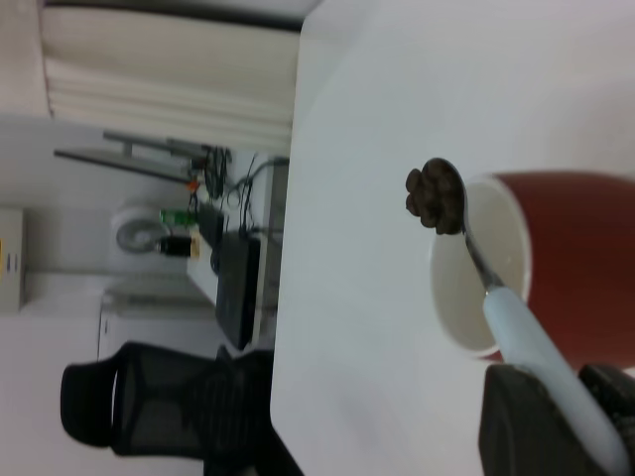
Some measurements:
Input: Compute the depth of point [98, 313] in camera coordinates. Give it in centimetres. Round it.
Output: Approx. 264 cm.
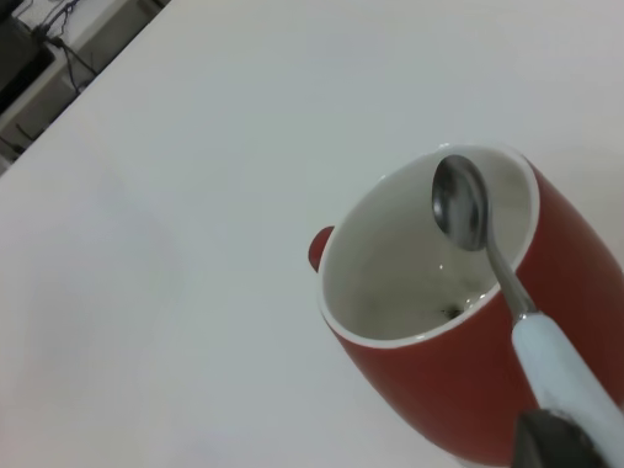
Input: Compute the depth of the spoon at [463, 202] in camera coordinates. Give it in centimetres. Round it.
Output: Approx. 20 cm.
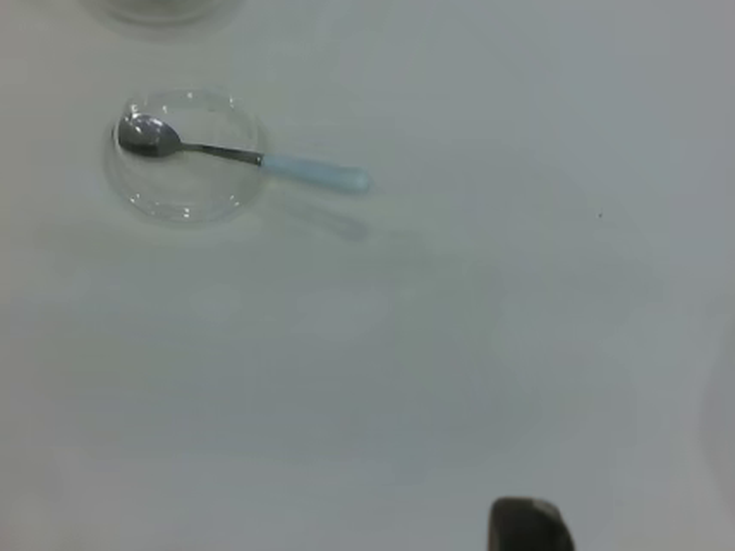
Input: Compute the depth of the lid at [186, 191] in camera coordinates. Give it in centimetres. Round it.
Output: Approx. 55 cm.
